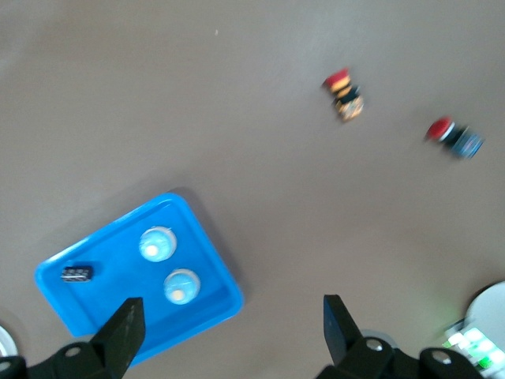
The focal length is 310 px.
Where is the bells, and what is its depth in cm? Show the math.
Pixel: (156, 244)
Endpoints: (140, 244), (176, 244)
Apparent size = 176 - 140 = 36 px
Actual size ~ 6.3 cm
Distance from the camera = focal length * actual size / apparent size = 310 * 6.3 / 36 = 54.2 cm
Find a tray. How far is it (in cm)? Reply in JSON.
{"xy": [118, 272], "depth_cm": 59.2}
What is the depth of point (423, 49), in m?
0.512
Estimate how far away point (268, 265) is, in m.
0.586
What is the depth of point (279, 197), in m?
0.562
